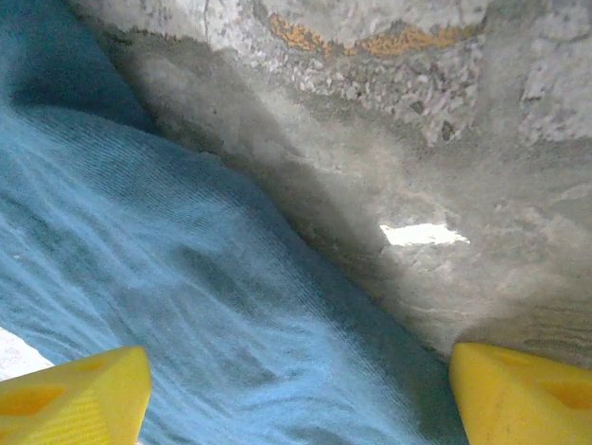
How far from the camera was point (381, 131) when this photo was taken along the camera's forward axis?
7.0cm

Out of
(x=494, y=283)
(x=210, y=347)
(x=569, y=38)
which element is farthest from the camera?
(x=210, y=347)

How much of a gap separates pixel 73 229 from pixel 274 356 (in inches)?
3.15

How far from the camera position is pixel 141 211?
89mm

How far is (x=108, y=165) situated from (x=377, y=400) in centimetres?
8.6

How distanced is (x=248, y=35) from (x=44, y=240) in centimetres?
11.2

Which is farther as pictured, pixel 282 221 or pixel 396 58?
pixel 282 221

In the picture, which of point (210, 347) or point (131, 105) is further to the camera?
point (210, 347)

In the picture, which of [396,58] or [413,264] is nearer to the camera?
[396,58]

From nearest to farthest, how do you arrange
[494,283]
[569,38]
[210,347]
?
1. [569,38]
2. [494,283]
3. [210,347]

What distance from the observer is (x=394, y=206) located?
0.253ft

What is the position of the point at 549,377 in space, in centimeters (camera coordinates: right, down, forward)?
(4.9, 3.0, 7.1)

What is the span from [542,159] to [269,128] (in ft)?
0.17

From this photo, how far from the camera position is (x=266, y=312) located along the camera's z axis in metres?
0.10

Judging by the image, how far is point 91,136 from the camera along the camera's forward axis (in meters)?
0.08

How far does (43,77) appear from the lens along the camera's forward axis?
8.4cm

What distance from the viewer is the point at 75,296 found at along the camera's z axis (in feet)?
0.47

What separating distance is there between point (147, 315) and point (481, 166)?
0.12 meters

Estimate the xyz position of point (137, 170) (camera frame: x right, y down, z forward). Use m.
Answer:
(-0.036, -0.012, 0.084)

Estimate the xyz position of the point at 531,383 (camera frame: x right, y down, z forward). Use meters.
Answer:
(0.044, 0.030, 0.068)

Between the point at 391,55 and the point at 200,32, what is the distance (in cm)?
3.9

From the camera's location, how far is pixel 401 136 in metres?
0.07

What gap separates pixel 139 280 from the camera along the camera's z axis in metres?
0.12
